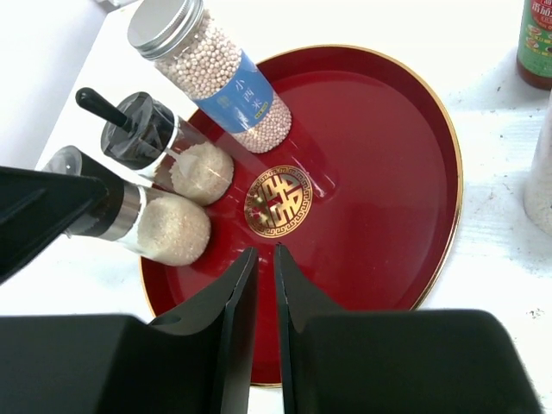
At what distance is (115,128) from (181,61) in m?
0.087

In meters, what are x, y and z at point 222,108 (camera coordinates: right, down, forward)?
(-0.044, -0.082, 0.273)

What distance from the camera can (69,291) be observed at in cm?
42.3

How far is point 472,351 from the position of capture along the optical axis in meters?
0.031

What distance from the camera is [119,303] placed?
370 millimetres

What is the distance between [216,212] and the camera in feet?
1.115

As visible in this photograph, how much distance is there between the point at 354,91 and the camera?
307 mm

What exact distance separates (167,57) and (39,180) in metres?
0.111

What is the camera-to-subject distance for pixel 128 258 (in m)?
0.388

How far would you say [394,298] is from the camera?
230mm

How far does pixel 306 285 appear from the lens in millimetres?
96

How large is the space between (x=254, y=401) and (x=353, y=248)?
140 mm

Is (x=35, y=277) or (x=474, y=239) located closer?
(x=474, y=239)

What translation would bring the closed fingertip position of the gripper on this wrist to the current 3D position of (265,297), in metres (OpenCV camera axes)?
(-0.005, 0.053, 0.132)

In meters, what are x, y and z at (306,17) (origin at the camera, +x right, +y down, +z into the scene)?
(0.033, -0.217, 0.380)

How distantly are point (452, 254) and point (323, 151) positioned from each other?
5.34 inches

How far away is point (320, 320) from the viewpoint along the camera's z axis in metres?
0.034

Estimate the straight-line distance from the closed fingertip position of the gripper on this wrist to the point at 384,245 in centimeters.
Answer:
12.8

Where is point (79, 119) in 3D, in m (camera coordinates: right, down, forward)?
(-0.341, -0.156, 0.579)

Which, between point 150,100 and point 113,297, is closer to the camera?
point 150,100

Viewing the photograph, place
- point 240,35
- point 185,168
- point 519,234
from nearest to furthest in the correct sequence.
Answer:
point 519,234 < point 185,168 < point 240,35

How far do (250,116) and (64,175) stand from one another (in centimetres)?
14.8

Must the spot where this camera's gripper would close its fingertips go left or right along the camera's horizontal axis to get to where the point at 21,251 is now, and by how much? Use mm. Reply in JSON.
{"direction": "left", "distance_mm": 132}

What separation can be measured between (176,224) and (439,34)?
0.280 m

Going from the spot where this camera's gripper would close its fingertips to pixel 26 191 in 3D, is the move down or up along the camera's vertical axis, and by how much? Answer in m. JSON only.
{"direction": "up", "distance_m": 0.030}

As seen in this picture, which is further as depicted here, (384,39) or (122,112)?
(384,39)

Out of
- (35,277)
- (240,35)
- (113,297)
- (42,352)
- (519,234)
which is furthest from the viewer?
(35,277)
